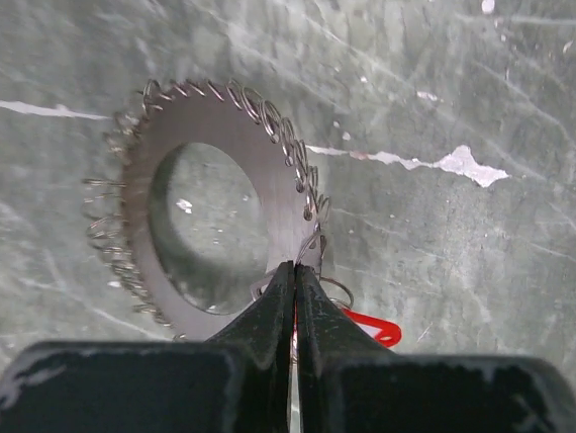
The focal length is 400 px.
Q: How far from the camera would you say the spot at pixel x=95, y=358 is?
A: approximately 34mm
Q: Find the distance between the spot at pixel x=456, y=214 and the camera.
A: approximately 223mm
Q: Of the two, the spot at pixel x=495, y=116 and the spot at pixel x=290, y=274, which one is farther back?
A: the spot at pixel x=495, y=116
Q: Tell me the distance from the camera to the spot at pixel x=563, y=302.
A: approximately 229mm
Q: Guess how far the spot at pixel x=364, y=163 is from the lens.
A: approximately 221mm
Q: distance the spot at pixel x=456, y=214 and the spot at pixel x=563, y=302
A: approximately 87mm
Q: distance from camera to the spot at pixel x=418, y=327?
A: approximately 240mm
